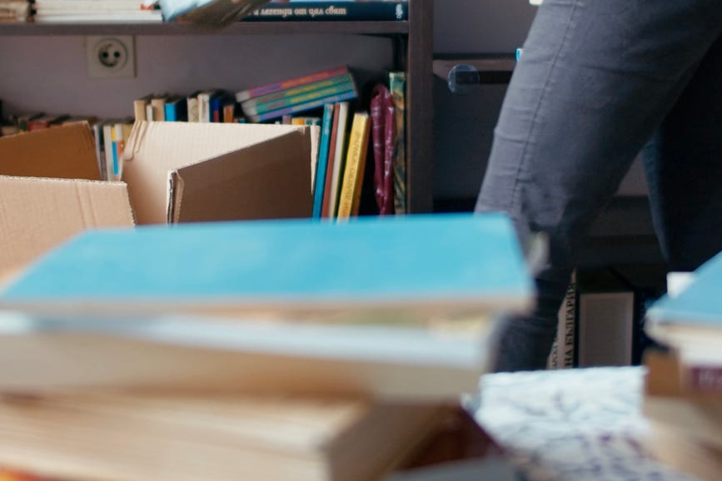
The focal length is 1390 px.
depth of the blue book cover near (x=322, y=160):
252 centimeters.
